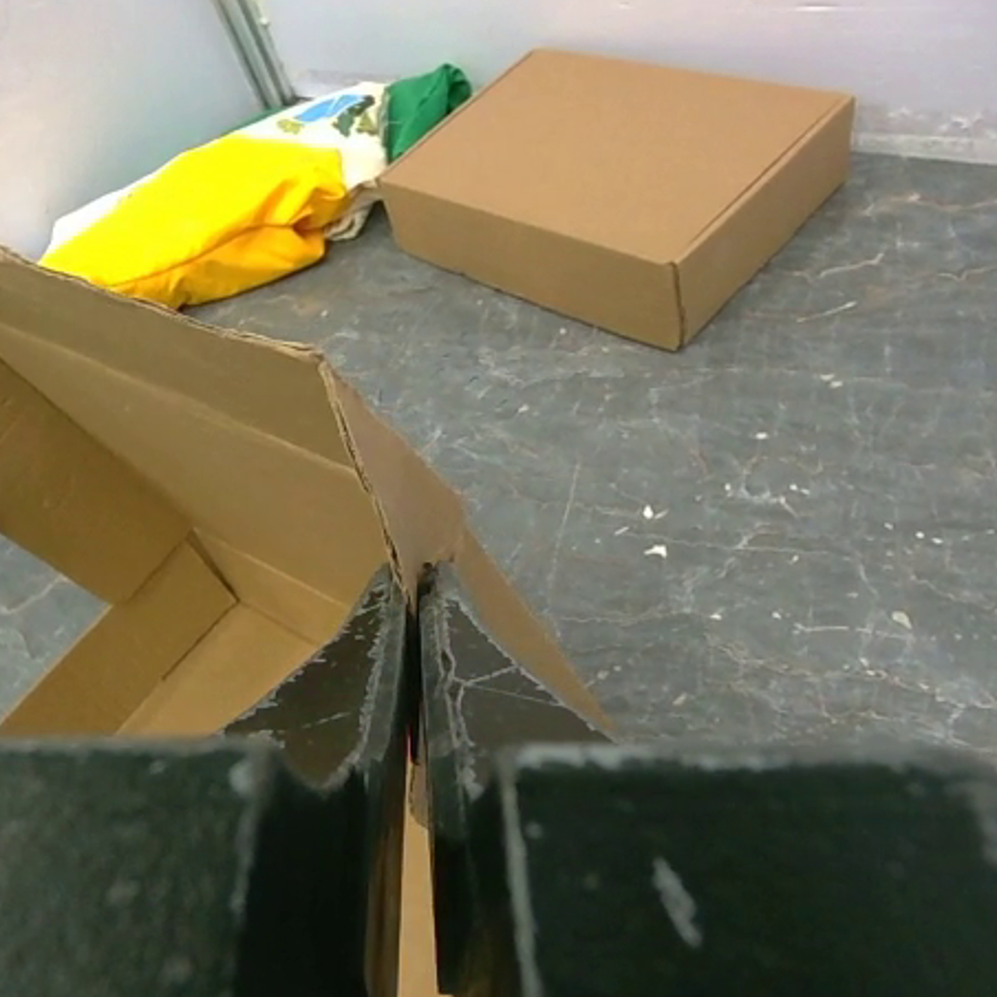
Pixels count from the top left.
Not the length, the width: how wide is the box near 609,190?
28.0 centimeters
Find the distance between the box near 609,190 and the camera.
52.9 centimeters
